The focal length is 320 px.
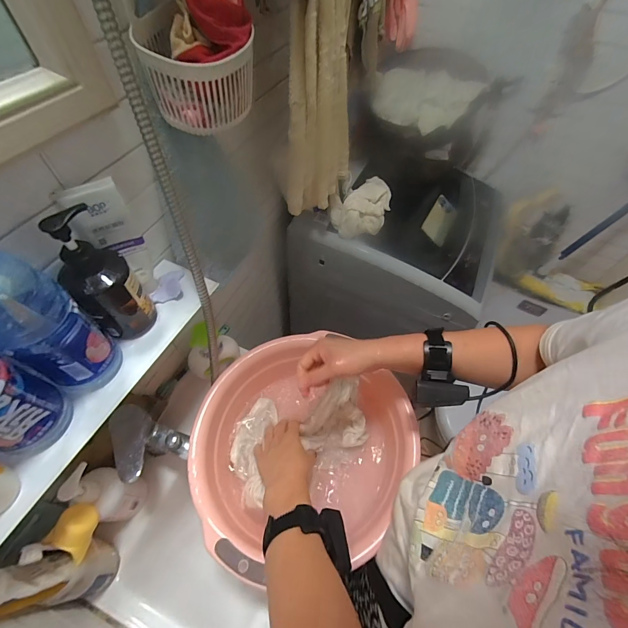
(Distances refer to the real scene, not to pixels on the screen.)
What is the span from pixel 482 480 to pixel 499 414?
6.3 cm

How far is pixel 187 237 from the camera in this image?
395 mm

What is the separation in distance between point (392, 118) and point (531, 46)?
331mm

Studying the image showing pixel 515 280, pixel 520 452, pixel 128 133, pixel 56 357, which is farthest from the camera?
pixel 515 280

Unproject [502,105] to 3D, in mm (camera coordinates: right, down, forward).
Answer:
(484, -534, 786)

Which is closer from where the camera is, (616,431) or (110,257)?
(616,431)

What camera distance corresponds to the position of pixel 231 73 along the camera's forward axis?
343 millimetres

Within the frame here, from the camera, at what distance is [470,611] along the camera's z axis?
0.22 metres

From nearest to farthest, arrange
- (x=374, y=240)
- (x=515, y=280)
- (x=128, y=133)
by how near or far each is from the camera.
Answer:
(x=128, y=133) < (x=374, y=240) < (x=515, y=280)

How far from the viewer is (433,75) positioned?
71.2 cm

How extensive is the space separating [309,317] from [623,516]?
0.89 meters

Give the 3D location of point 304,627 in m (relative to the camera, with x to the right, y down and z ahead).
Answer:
(-0.006, 0.244, 0.263)

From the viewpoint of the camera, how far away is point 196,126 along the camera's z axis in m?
0.38

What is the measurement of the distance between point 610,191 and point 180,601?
1298mm

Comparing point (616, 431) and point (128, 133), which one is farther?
point (128, 133)

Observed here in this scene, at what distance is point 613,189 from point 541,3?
1.620ft

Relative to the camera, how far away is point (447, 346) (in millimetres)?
421

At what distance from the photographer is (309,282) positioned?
90.1cm

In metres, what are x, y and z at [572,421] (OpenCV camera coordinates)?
(0.204, 0.084, 0.247)

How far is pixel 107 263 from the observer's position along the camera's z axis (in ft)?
1.20

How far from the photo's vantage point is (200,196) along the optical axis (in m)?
0.49

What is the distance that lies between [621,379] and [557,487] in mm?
93

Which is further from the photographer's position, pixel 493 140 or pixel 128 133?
pixel 493 140
